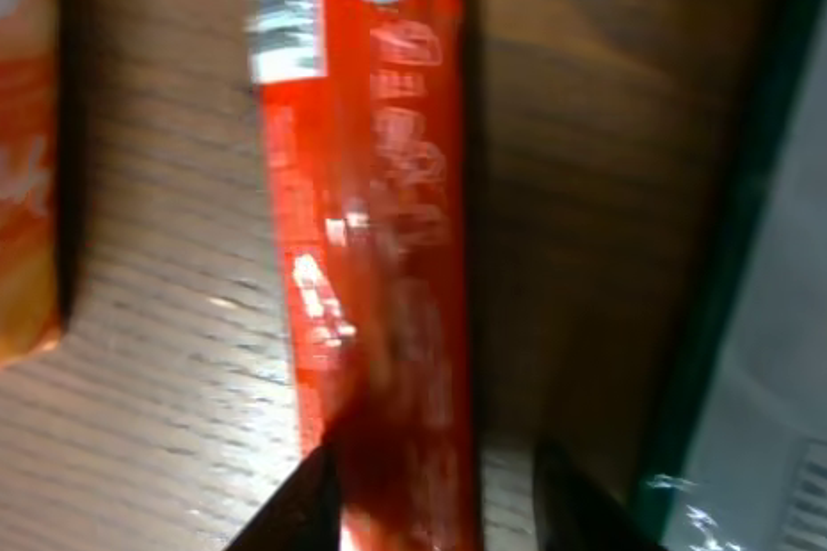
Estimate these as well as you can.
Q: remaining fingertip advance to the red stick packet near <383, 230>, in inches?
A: Roughly 0.4 inches ahead of the tips.
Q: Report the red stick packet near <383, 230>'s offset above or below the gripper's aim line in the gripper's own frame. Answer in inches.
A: It's 1.7 inches up in the gripper's frame.
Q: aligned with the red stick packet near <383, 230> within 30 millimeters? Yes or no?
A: no
